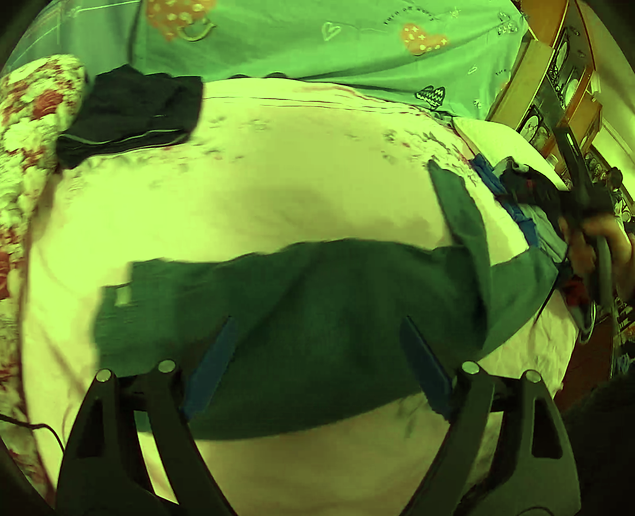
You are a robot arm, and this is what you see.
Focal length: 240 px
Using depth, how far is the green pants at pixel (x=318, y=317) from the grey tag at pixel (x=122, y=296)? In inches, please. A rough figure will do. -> 6
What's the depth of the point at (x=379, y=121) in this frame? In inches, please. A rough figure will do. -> 19
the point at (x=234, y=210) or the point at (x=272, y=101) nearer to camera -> point at (x=234, y=210)
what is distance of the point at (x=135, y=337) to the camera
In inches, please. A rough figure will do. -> 5
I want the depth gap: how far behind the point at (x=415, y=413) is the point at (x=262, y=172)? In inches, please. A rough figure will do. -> 5
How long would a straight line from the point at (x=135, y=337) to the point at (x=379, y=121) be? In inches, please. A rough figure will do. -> 23
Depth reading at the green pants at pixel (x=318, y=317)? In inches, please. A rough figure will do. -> 8
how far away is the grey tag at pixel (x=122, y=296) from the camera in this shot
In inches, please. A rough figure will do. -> 6
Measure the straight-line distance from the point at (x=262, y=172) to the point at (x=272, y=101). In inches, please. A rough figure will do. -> 9
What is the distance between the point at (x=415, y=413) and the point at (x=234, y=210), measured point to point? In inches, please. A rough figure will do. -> 11
